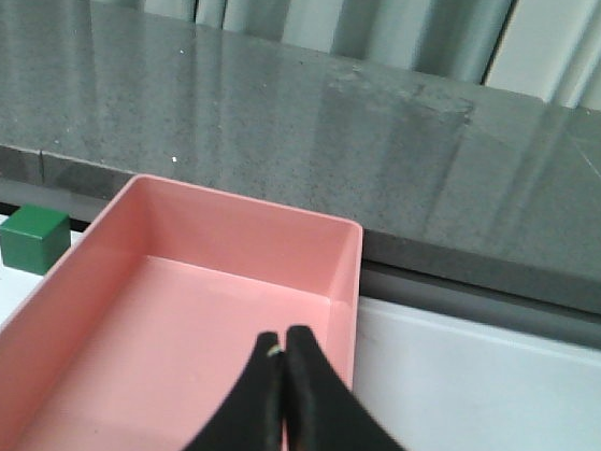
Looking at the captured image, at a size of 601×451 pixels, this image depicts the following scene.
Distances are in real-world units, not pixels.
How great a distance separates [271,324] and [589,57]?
86.7 cm

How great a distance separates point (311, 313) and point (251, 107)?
1.130 ft

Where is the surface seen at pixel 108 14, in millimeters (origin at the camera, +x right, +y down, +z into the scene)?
(-366, -400, 999)

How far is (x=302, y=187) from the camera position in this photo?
595 mm

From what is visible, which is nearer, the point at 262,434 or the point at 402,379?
the point at 262,434

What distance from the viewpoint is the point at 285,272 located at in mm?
572

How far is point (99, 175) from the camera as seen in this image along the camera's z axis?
554 millimetres

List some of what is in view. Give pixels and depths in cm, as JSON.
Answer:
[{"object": "pink bin", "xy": [102, 238], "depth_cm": 46.7}]

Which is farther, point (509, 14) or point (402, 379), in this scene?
point (509, 14)

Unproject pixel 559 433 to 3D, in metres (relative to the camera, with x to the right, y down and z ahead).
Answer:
(0.238, 0.191, 0.502)

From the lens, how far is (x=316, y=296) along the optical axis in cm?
58.2

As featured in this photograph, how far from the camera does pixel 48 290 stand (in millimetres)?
391

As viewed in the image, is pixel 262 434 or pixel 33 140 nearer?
pixel 262 434

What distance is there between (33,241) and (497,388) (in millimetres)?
476

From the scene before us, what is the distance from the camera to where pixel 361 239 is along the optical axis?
0.523 metres

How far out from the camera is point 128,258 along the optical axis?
536mm

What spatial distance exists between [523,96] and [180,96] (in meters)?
0.707

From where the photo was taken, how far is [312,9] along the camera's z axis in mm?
1067
